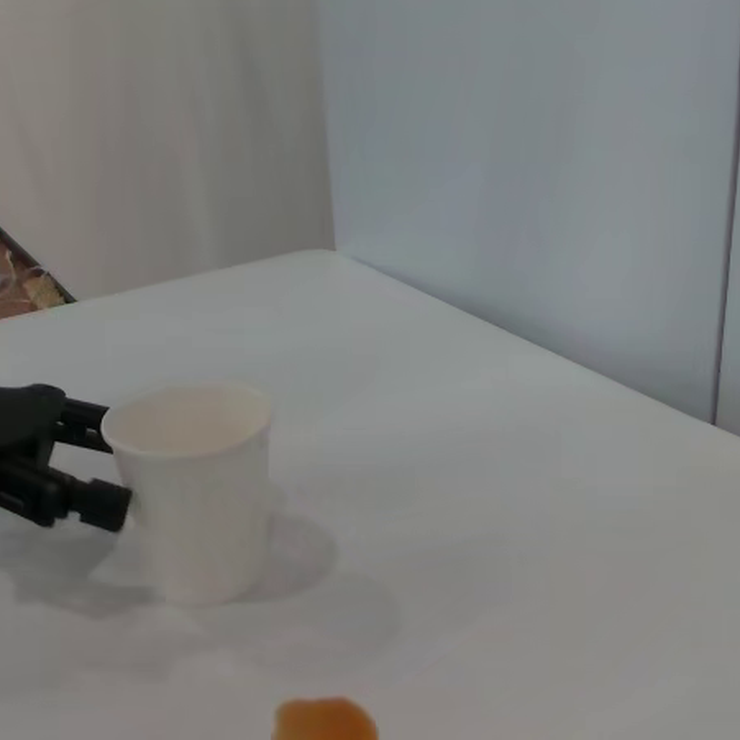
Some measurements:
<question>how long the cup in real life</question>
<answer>~9.7 cm</answer>
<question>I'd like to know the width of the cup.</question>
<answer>~5.9 cm</answer>
